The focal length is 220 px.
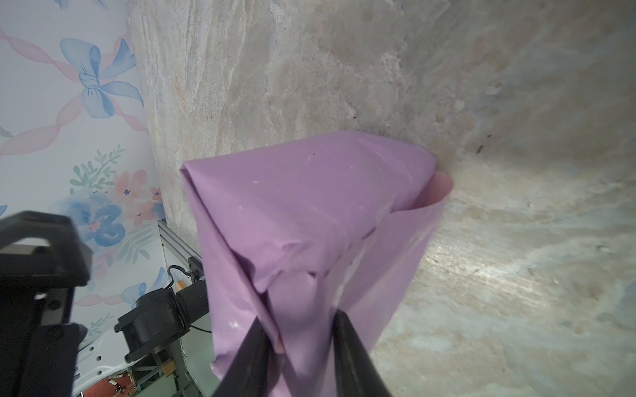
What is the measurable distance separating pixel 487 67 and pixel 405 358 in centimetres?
21.8

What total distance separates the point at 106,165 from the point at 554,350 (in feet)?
2.441

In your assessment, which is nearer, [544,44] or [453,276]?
[544,44]

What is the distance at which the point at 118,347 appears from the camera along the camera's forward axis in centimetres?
33.5

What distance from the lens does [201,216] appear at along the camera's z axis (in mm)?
95

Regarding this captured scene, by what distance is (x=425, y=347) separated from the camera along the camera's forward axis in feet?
0.611

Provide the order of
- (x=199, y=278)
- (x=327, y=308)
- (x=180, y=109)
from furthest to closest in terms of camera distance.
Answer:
(x=199, y=278), (x=180, y=109), (x=327, y=308)

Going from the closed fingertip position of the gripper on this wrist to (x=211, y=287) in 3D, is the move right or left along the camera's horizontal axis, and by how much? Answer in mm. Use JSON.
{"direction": "left", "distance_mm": 43}

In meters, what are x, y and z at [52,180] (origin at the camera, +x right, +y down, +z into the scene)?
(-0.521, -0.035, 0.464)

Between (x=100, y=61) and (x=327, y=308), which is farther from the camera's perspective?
(x=100, y=61)

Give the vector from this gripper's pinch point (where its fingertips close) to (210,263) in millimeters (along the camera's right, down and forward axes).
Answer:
(-41, -23, 8)

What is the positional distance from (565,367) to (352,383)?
0.539ft

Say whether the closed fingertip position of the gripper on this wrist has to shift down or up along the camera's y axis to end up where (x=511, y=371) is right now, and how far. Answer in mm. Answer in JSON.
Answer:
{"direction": "down", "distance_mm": 58}

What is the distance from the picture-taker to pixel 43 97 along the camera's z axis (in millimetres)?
433

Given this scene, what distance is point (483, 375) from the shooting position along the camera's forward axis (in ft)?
0.530

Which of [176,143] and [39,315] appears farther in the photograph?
[176,143]

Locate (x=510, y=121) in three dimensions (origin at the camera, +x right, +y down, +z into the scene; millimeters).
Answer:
(115, -40, 122)

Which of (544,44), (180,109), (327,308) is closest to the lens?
(327,308)

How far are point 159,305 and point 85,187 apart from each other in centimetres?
34.8

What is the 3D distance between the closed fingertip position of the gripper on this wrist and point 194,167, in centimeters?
7.8

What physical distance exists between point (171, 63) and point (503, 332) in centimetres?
50.5

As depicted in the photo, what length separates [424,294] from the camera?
0.177 meters

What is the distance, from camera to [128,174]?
22.16 inches

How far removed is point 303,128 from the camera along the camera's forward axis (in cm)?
21.8

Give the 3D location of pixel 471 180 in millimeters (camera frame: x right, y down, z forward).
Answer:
(106, -11, 140)

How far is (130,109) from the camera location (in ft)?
1.769

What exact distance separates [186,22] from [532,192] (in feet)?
1.345
